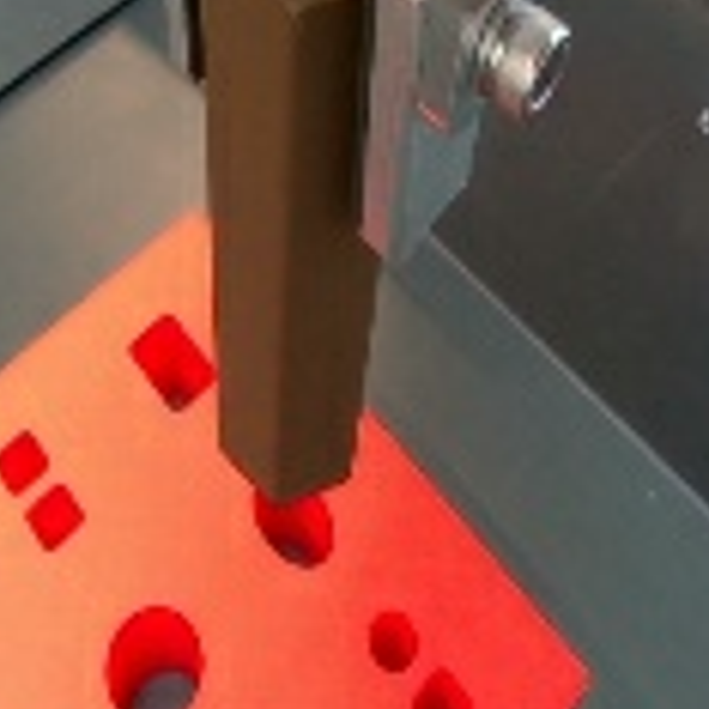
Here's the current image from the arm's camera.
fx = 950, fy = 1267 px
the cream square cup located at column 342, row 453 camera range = no cream square cup in this image
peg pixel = column 281, row 196
